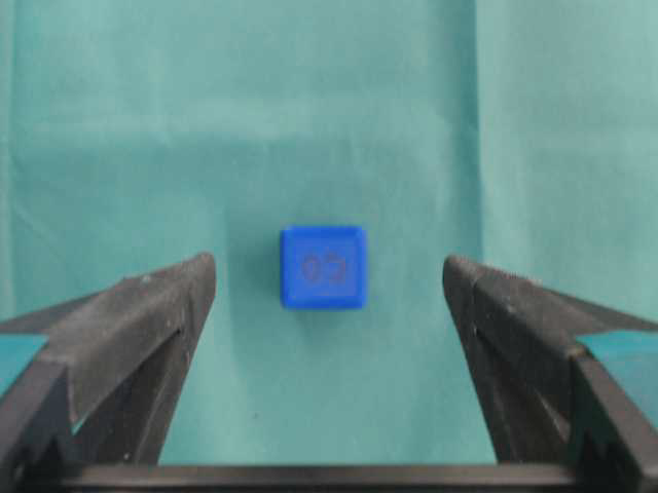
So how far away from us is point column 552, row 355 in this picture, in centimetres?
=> 10
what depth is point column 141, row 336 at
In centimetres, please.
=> 12
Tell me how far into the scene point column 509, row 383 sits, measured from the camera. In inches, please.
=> 5
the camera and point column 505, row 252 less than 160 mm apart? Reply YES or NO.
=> NO
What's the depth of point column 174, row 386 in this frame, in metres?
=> 0.14
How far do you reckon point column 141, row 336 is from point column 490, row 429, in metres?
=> 0.07
